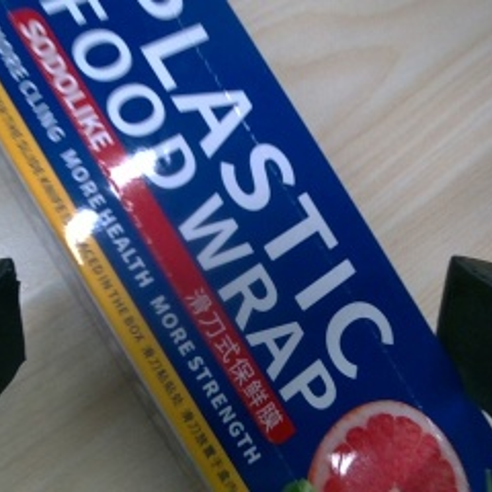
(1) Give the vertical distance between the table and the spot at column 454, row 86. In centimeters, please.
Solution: 0.0 cm.
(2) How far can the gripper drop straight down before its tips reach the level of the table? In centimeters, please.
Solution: 1.7 cm.
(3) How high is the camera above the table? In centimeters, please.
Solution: 12.6 cm.
